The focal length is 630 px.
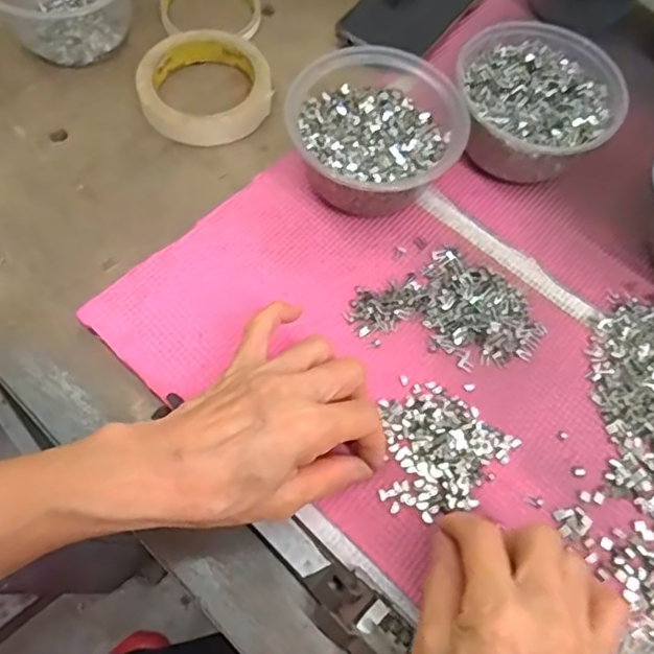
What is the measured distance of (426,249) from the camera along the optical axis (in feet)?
1.403

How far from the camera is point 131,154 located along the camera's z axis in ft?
1.523

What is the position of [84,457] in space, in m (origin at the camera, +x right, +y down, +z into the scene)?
(-0.114, 0.061, 0.294)

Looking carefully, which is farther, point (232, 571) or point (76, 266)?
point (76, 266)

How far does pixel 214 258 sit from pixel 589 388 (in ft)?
0.831

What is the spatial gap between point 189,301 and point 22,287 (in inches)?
4.45

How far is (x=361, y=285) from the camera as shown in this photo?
412 millimetres

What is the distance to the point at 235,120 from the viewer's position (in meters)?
0.465

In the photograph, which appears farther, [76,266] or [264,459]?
[76,266]

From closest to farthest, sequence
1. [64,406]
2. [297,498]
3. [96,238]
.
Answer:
[297,498]
[64,406]
[96,238]

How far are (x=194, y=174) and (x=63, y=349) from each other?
0.510ft

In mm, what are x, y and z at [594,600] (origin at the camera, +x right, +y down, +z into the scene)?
(124, 126, 290)

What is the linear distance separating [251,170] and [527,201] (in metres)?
0.201

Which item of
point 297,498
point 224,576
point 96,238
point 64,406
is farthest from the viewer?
point 96,238

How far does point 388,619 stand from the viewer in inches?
12.49

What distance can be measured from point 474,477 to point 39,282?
11.91 inches

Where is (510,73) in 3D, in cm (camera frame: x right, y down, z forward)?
(13.1, -18.1, 44.9)

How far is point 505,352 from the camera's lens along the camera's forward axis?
396 millimetres

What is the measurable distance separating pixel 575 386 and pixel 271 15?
15.50 inches

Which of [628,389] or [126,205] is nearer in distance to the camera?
[628,389]

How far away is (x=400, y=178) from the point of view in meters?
0.397

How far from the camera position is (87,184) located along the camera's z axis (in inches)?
17.65

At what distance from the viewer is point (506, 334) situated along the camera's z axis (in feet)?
1.314
